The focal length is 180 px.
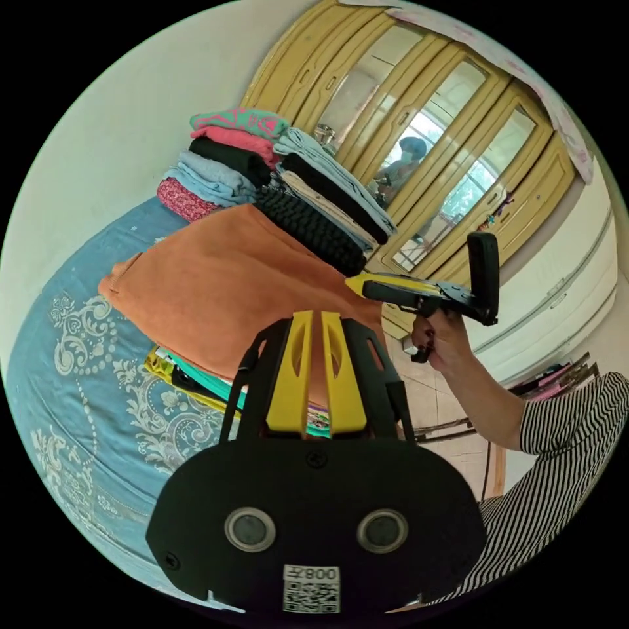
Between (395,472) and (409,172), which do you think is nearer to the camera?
(395,472)

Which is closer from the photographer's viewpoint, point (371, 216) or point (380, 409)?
point (380, 409)

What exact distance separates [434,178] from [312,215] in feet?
3.513

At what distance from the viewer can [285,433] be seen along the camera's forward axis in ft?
0.201

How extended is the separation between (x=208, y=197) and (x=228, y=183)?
4.07 inches

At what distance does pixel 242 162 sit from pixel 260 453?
36.16 inches

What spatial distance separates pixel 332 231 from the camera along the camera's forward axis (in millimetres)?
641

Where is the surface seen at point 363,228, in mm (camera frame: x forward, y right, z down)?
(604, 169, -332)

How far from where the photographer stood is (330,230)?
64.0cm

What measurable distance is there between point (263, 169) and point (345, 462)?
968mm

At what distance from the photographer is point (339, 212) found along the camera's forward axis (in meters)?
0.588

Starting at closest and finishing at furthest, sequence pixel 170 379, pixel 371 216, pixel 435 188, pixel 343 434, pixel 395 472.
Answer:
pixel 395 472
pixel 343 434
pixel 170 379
pixel 371 216
pixel 435 188

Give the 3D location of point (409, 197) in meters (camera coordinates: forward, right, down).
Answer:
(1.070, 0.680, -0.899)

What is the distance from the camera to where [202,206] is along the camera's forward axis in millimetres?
611

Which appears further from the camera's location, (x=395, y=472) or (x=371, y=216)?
(x=371, y=216)

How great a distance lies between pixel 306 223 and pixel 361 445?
2.295 feet

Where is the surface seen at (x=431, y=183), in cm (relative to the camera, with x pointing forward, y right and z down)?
(93.8, 81.3, -96.9)

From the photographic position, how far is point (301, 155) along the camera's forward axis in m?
0.473

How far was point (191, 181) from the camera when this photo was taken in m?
0.564

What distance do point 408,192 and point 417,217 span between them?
215 millimetres

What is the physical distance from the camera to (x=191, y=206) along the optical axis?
1.992 ft

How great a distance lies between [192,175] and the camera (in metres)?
0.555

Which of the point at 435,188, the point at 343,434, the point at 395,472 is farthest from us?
the point at 435,188
